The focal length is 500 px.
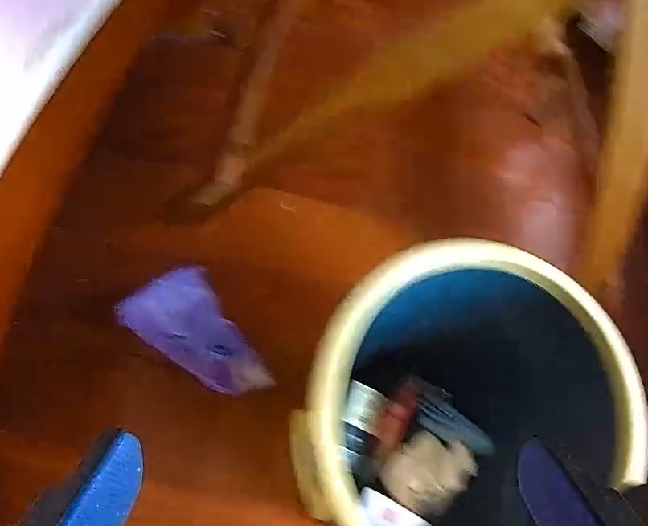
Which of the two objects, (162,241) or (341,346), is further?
(162,241)

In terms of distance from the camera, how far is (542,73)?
854 millimetres

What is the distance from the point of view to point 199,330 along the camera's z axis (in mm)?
488

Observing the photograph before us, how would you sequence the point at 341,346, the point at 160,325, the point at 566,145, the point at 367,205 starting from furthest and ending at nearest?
the point at 566,145 > the point at 367,205 > the point at 160,325 > the point at 341,346

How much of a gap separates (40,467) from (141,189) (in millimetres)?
345

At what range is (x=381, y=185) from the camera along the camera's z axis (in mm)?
644

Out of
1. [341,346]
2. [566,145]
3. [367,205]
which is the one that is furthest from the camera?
[566,145]

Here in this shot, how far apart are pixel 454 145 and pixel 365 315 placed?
0.49 m

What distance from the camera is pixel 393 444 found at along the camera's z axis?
428 mm

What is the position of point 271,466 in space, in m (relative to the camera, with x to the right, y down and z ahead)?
(-0.055, 0.210, 0.472)

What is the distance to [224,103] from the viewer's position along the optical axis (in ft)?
2.12

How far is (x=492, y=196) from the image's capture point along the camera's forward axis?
0.69 metres

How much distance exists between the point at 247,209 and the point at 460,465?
0.38m

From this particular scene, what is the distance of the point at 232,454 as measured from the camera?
471 millimetres

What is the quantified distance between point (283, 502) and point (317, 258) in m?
0.28

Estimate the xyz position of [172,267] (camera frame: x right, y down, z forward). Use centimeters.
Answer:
(-17.2, 0.3, 53.6)

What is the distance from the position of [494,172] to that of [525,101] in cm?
20.9

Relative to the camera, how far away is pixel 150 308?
1.576ft

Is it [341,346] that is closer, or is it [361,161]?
[341,346]

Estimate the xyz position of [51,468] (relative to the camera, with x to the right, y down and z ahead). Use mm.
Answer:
(-282, 207, 412)

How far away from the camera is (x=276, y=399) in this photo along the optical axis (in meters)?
0.50

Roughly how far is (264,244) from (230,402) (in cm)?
19.0

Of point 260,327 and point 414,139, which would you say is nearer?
point 260,327
